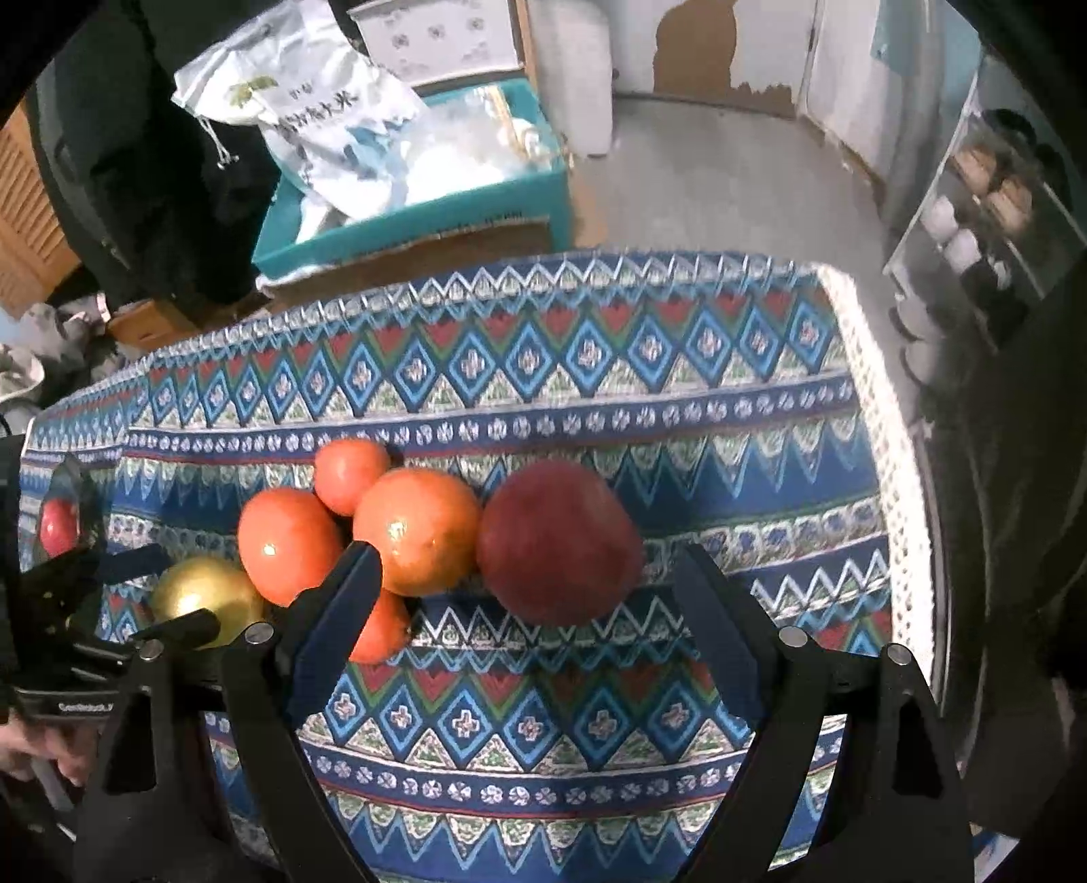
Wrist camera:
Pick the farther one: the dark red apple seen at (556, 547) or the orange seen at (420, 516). Between the orange seen at (420, 516) and the dark red apple seen at (556, 547), the one that lies farther from the camera is the orange.
